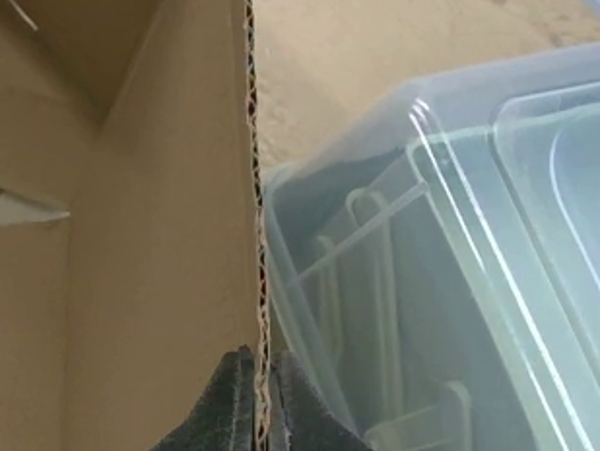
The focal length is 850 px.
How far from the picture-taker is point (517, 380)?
0.837 ft

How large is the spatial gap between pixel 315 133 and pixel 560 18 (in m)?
0.251

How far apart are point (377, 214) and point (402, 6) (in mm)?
328

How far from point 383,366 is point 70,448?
0.143m

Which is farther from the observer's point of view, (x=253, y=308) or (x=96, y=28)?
(x=96, y=28)

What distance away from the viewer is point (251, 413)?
0.110m

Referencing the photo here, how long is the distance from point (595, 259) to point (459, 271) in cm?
4.2

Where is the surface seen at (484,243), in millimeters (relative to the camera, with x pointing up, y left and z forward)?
(-5, -56, 261)

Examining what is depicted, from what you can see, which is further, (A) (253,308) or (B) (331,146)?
(B) (331,146)

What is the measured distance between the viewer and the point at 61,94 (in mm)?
442

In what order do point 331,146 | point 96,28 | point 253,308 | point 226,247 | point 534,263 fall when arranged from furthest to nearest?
point 96,28
point 331,146
point 534,263
point 226,247
point 253,308

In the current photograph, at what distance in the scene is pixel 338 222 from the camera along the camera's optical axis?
312 mm

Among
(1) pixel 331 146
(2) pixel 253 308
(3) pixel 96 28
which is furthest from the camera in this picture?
(3) pixel 96 28

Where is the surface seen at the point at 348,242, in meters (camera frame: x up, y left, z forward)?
(-0.006, -0.017, 0.311)

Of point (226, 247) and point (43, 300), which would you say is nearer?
point (226, 247)

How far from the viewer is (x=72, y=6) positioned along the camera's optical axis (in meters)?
0.391

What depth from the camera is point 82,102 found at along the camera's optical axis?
1.452ft

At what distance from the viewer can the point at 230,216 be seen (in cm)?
15.3

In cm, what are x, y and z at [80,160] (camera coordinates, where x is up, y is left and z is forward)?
(3.4, 11.3, 42.8)

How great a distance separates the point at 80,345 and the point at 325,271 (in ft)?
0.363

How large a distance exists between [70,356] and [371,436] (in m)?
0.142

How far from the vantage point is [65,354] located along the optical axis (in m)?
0.395

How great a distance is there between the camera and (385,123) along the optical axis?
0.283 meters
